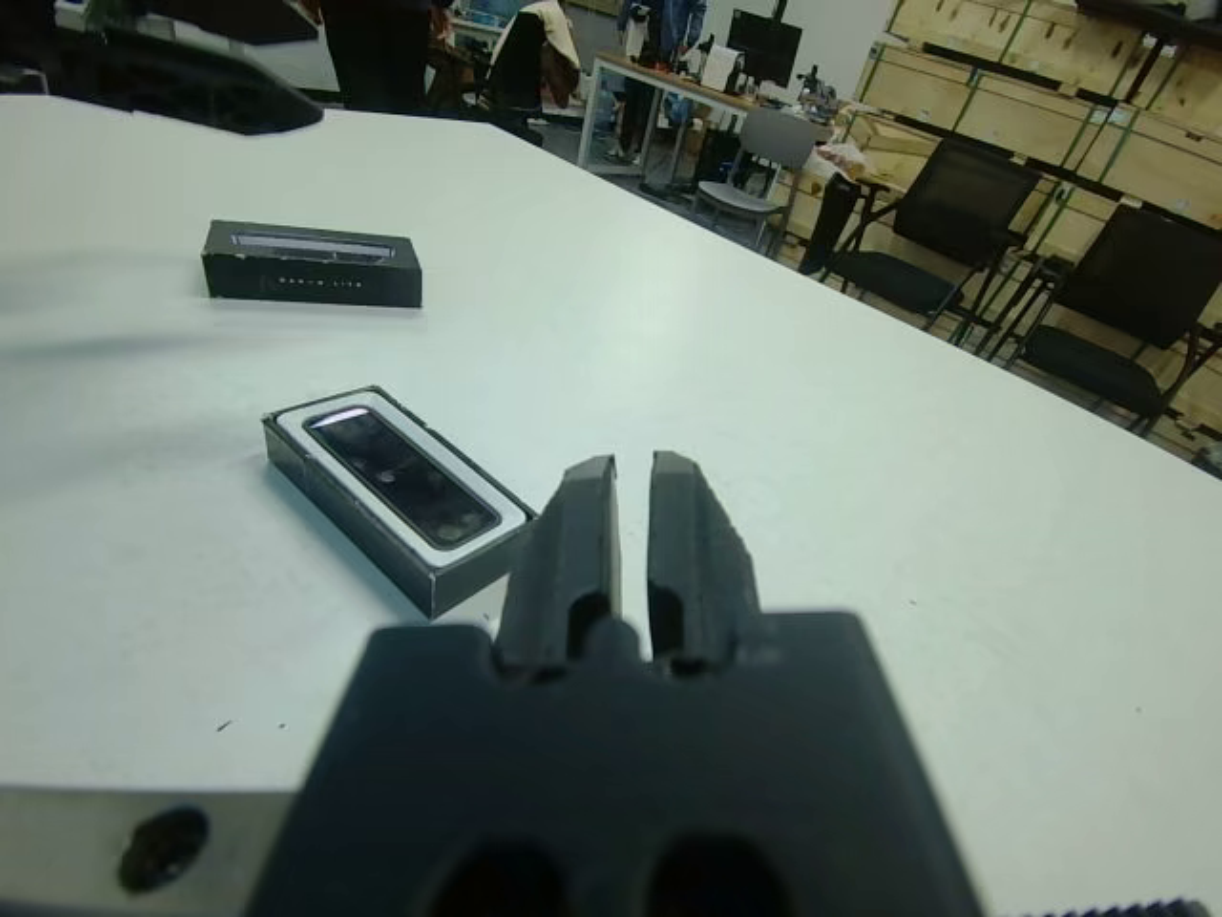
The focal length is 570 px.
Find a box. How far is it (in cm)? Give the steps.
Position in the image: (426, 514)
Edge pixels: (346, 534), (441, 437)
Apparent span = √((441 - 346)² + (534 - 437)²) = 136 px
True span ≈ 5.2 cm
Distance = focal length · true span / apparent span = 570 · 5.2 / 136 = 21.8 cm
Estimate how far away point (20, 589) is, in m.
0.166
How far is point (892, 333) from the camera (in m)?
0.556
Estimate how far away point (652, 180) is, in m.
3.628
